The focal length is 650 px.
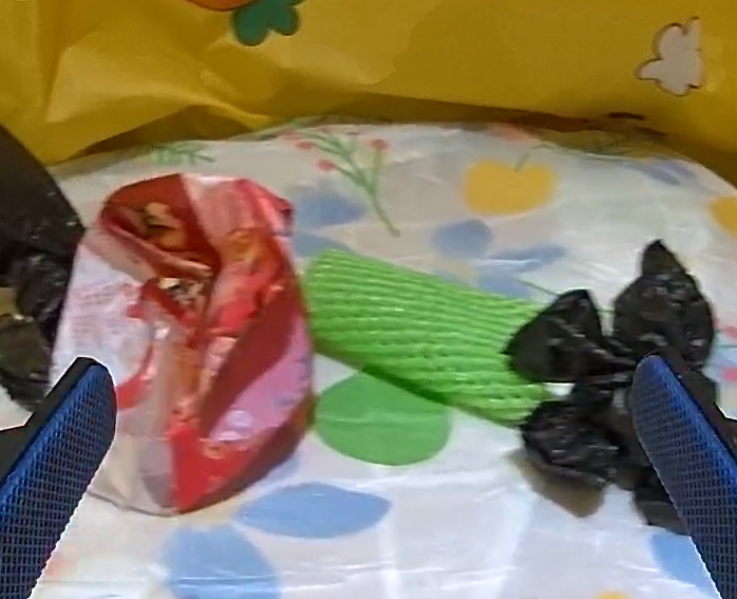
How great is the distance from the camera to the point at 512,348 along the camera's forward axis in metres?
0.258

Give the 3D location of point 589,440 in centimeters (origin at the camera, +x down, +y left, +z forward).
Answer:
(5.5, -8.1, 22.8)

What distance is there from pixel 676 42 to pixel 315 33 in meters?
0.261

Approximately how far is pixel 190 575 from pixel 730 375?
0.260 meters

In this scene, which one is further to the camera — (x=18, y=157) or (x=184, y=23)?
(x=184, y=23)

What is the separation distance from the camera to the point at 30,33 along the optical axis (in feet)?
1.066

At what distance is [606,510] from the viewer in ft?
0.748

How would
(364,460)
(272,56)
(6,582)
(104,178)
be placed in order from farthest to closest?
(272,56) → (104,178) → (364,460) → (6,582)

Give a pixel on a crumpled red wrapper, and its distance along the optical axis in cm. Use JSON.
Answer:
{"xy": [204, 337], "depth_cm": 23.2}

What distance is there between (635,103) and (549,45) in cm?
8.9

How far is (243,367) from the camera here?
0.231 m

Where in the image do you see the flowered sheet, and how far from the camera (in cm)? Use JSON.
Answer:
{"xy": [383, 591], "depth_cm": 20.2}

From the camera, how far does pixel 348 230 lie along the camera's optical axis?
0.393 meters

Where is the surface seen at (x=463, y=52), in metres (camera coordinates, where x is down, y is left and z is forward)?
(-0.170, -0.066, 0.420)

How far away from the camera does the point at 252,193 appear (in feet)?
0.827

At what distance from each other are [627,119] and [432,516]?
38.0 cm

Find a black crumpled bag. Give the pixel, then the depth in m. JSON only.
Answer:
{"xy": [605, 369], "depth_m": 0.232}

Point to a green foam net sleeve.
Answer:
(415, 337)

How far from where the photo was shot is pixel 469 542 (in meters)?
0.219

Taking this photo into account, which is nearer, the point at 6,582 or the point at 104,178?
the point at 6,582

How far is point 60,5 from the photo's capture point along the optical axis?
0.345m
